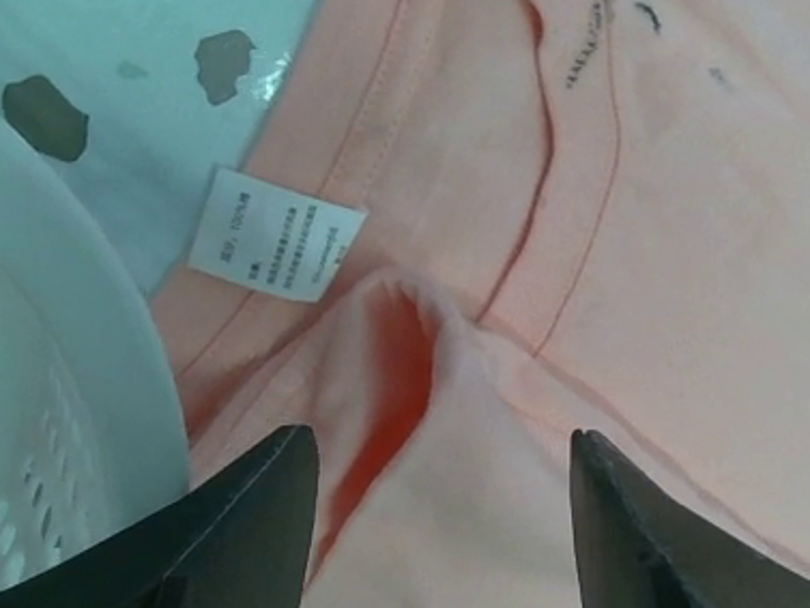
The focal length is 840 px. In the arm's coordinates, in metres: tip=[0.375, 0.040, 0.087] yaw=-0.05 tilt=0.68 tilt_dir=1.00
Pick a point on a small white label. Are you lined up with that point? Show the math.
Small white label: at (269, 239)
Where the gripper would land if it went straight down: (345, 335)
Offset right in the image ≈ -0.016 m
Offset up in the image ≈ 0.025 m
Image right, in the arm's axes = (cos(yaw), sin(yaw)) = (cos(-0.05), sin(-0.05)) = (0.999, -0.050)
Image up, in the arm's axes = (-sin(yaw), cos(yaw)) = (0.050, 0.999)
Move = offset right × image right + offset up × image up = -0.016 × (0.999, -0.050) + 0.025 × (0.050, 0.999) = (-0.015, 0.026) m
New position = tip + move = (0.375, 0.040) + (-0.015, 0.026) = (0.360, 0.066) m
Length of the move = √((-0.015)² + 0.026²) = 0.030 m
Lined up (within 0.02 m)? 0.030 ≥ 0.02, so no
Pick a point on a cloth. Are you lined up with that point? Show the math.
Cloth: at (733, 106)
Where the gripper would land if it went straight down: (345, 335)
Offset right in the image ≈ 0.117 m
Offset up in the image ≈ 0.055 m
Image right, in the arm's axes = (cos(yaw), sin(yaw)) = (cos(-0.05), sin(-0.05)) = (0.999, -0.050)
Image up, in the arm's axes = (-sin(yaw), cos(yaw)) = (0.050, 0.999)
Move = offset right × image right + offset up × image up = 0.117 × (0.999, -0.050) + 0.055 × (0.050, 0.999) = (0.120, 0.049) m
New position = tip + move = (0.375, 0.040) + (0.120, 0.049) = (0.495, 0.089) m
Length of the move = √(0.120² + 0.049²) = 0.130 m
Lined up (within 0.02 m)? 0.130 ≥ 0.02, so no
